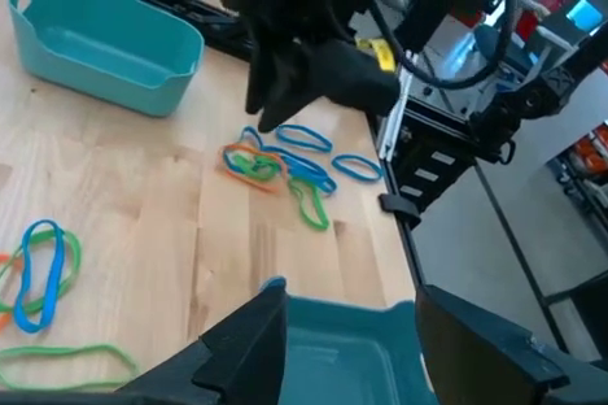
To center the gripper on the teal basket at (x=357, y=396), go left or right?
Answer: right
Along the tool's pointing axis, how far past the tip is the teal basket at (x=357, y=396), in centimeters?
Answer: 17 centimetres
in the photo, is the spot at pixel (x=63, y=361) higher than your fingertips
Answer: no
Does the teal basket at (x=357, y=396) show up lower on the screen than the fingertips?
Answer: yes
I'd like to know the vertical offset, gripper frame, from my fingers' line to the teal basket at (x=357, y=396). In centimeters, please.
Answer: 17 centimetres down
